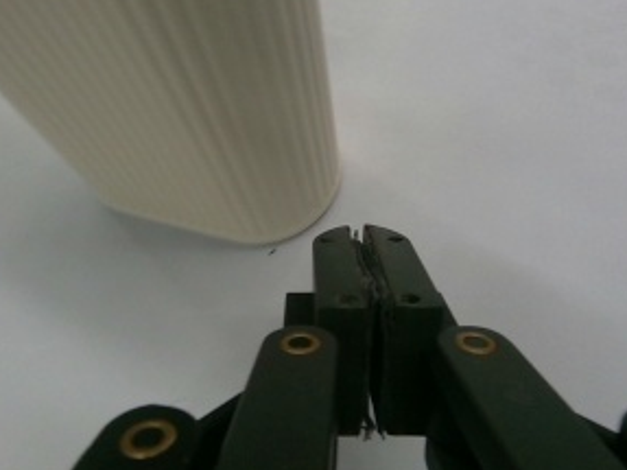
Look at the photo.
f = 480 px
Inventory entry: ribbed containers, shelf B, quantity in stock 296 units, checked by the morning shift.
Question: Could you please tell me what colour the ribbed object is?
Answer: The ribbed object is cream.

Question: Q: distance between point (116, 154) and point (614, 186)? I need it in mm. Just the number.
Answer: 157

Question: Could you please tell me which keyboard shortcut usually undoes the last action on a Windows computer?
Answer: Ctrl+Z

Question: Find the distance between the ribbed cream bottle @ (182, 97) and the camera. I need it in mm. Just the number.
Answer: 107

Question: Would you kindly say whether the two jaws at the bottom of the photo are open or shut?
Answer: The two jaws are shut.

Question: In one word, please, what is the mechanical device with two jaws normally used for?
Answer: Grasping

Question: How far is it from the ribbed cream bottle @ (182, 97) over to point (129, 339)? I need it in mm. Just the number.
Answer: 85

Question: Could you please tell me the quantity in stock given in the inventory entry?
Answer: 296 units

